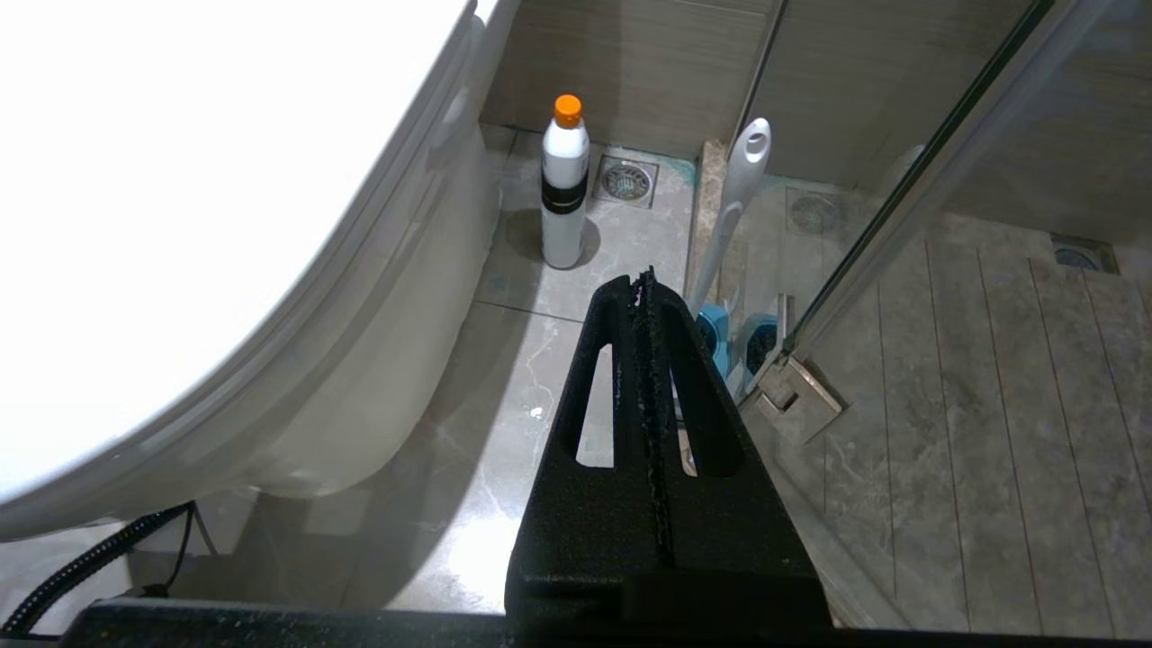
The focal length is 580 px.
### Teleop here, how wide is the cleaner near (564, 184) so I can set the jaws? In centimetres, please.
5.9

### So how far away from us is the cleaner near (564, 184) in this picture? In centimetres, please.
72.5

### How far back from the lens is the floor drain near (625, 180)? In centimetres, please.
94.9

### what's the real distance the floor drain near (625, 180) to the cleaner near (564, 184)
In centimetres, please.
25.1

